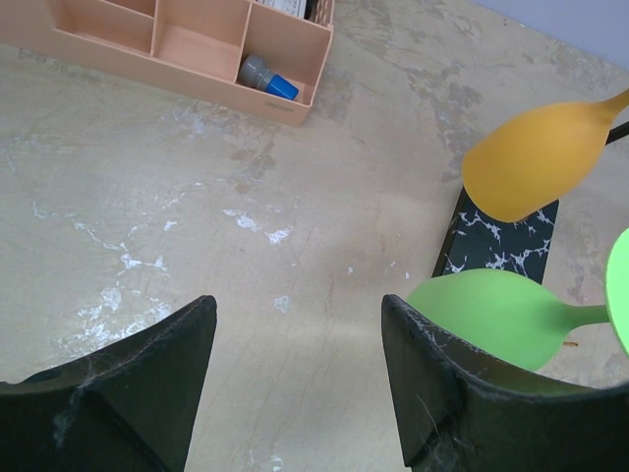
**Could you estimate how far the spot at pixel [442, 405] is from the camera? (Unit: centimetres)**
8.2 cm

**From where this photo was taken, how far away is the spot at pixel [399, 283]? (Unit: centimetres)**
43.6 cm

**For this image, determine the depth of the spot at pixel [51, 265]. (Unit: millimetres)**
327 mm

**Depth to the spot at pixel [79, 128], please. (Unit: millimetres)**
363 mm

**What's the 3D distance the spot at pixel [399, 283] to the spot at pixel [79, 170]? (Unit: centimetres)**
34.6 cm

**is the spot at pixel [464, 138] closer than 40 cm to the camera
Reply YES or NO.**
NO

